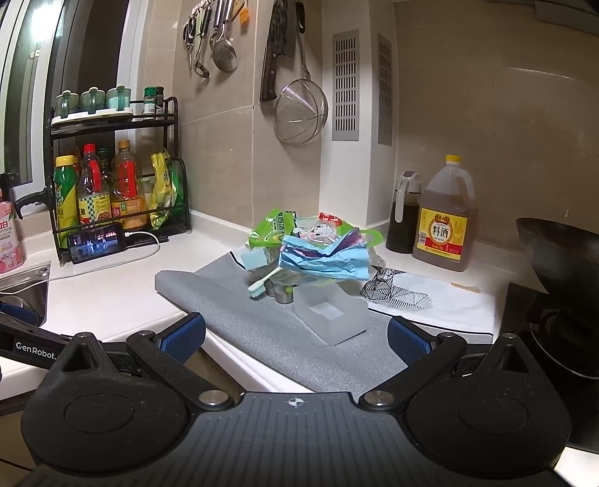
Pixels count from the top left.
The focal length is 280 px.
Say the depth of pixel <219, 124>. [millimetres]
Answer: ~619 millimeters
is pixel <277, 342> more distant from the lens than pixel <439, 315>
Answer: No
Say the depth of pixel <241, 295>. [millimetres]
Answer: ~450 millimeters
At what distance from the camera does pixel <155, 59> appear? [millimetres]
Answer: ~727 millimeters
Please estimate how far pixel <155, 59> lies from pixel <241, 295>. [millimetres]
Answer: ~903 millimeters
